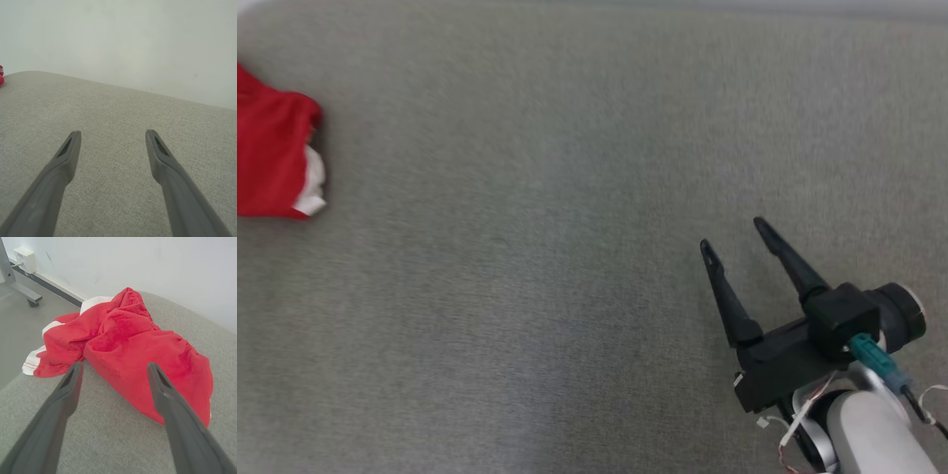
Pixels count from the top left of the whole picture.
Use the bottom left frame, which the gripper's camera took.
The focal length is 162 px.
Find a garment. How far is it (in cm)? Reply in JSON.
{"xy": [135, 348], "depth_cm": 18.2}
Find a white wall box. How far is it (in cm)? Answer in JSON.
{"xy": [24, 258], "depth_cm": 73.2}
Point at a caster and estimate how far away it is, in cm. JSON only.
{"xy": [33, 304], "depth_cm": 76.7}
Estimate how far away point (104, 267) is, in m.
0.572
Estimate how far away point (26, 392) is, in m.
0.204
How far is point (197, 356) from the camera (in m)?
0.190
